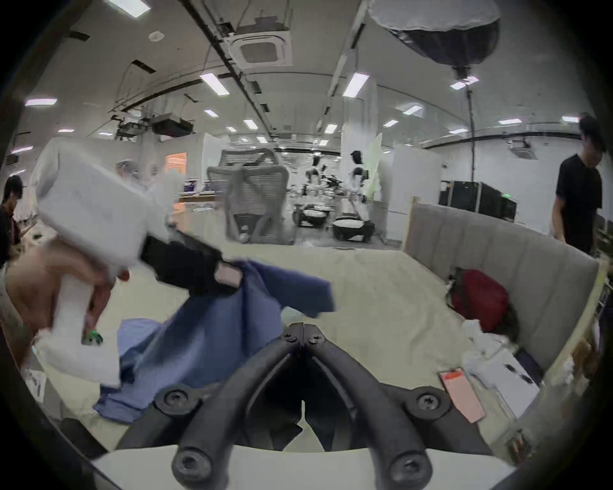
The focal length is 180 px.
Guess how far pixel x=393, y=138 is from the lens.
5.76 metres
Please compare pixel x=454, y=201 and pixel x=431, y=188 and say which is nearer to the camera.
pixel x=431, y=188
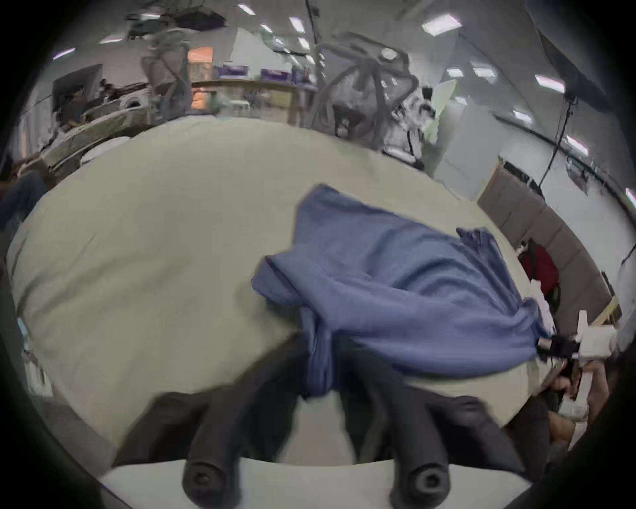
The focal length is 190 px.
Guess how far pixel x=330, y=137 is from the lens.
0.84 metres
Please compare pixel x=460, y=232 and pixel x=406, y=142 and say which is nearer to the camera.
pixel x=460, y=232
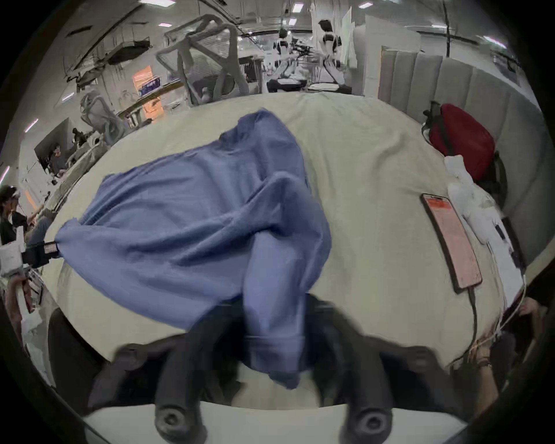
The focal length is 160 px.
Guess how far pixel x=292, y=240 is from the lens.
0.15 metres
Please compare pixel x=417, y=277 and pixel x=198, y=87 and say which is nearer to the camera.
pixel x=417, y=277
